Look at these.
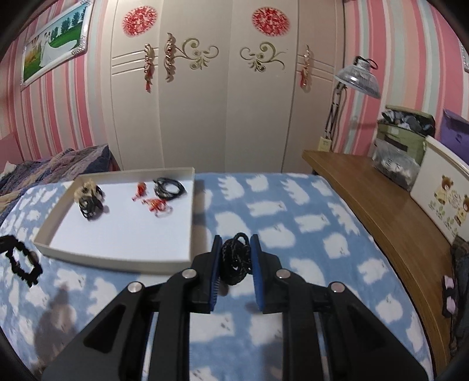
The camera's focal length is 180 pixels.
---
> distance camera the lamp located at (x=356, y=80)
43.9 centimetres.
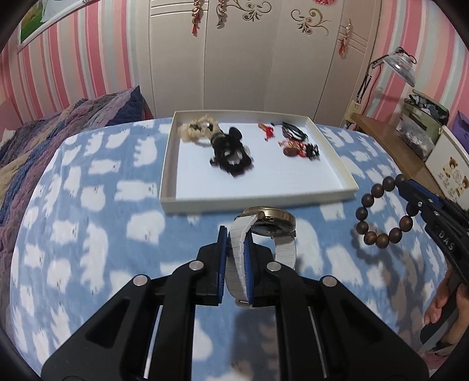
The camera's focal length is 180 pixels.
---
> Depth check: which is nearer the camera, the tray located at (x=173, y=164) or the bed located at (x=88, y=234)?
The bed.
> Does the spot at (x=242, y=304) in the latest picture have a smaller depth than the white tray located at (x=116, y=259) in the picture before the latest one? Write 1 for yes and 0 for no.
1
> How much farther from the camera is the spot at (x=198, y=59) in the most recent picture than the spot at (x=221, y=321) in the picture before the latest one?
63.8 centimetres.
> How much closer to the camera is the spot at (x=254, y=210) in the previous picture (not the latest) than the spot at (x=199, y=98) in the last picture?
66.9 centimetres.
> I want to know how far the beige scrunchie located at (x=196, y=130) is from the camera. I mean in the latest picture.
31.6 centimetres.
